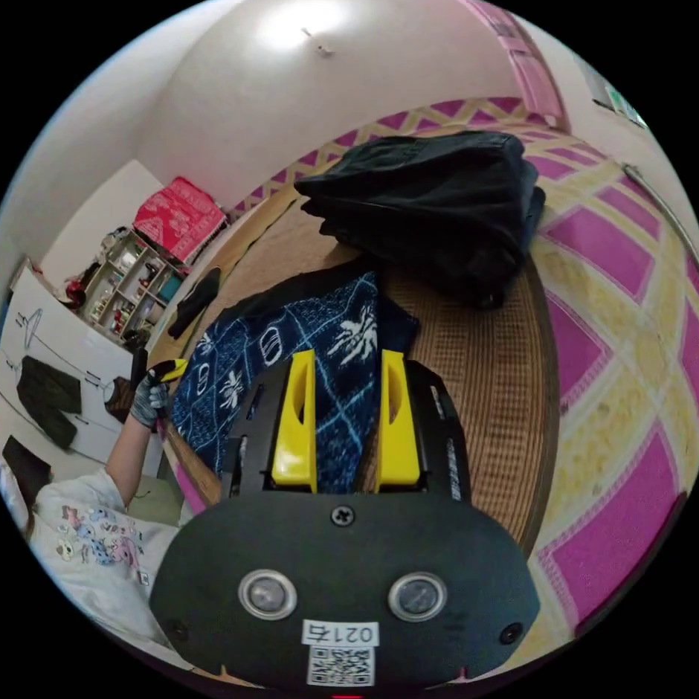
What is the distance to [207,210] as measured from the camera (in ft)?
6.455

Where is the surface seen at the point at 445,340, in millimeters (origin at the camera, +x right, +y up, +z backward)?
(110, 10, -227)

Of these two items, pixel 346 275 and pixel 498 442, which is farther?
pixel 346 275

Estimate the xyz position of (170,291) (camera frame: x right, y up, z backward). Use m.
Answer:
(-2.324, 0.769, -2.086)

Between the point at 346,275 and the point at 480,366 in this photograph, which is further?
the point at 346,275

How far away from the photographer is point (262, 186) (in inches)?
68.64

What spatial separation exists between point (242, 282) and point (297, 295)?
39.3 centimetres

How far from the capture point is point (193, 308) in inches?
28.72

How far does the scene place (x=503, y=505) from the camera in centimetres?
12.0

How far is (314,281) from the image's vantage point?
406 mm

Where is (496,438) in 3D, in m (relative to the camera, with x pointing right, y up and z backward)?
(0.134, -0.080, -0.154)

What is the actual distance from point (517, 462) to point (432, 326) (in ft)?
0.574

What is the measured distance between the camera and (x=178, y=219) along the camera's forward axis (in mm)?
1757

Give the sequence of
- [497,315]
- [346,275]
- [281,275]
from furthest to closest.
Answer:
[281,275], [346,275], [497,315]

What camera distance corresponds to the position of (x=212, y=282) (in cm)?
80.6

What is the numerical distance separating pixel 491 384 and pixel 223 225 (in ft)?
10.473

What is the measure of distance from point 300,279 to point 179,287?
8.911 ft

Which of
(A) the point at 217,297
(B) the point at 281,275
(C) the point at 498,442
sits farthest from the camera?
(A) the point at 217,297

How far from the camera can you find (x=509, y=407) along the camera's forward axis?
0.161 metres

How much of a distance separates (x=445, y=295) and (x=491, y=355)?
0.101 meters

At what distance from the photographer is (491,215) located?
0.553ft

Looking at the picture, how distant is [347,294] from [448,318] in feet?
0.522

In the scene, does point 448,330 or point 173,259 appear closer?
point 448,330
